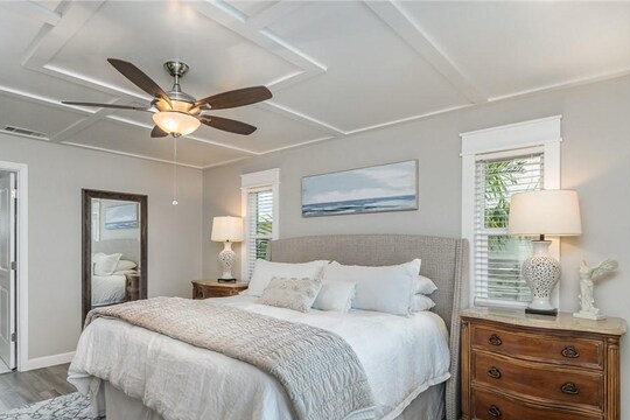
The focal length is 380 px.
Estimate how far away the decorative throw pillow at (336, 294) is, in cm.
308.0
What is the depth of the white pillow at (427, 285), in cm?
317.6
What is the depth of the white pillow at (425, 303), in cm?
311.9
